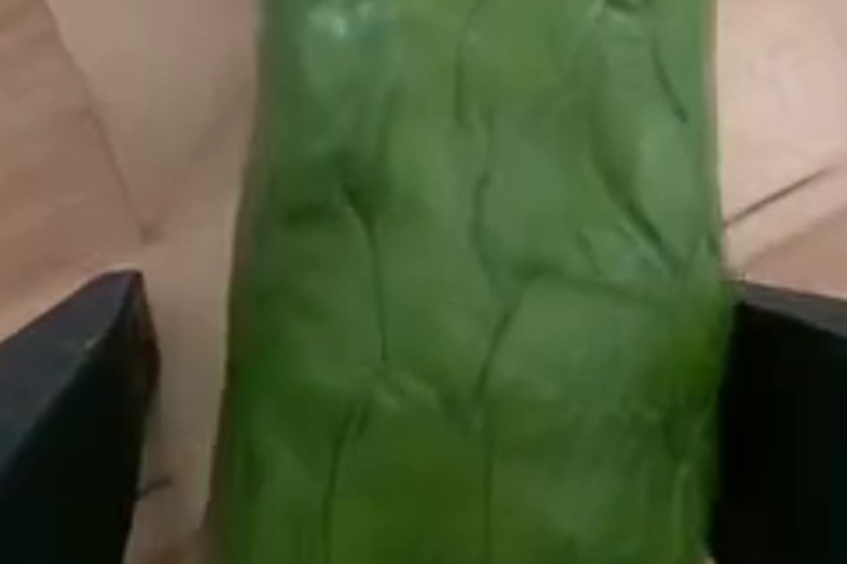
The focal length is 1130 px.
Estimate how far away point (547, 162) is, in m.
0.080
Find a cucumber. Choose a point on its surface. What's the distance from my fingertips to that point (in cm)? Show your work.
Where the fingertips would meet: pixel (400, 315), depth ~ 10.9 cm
Cucumber: pixel (463, 124), depth ~ 8.0 cm
Ahead = object depth - fingertip depth = 8.0 - 10.9 = -2.9 cm
Right of the fingertips ~ 0.2 cm
Down from the fingertips ~ -1.8 cm
Total distance = sqrt(ahead**2 + right**2 + down**2) = sqrt((-2.9)**2 + 0.2**2 + (-1.8)**2) = 3.4 cm
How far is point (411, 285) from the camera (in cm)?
7.9
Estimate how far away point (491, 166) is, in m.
0.080
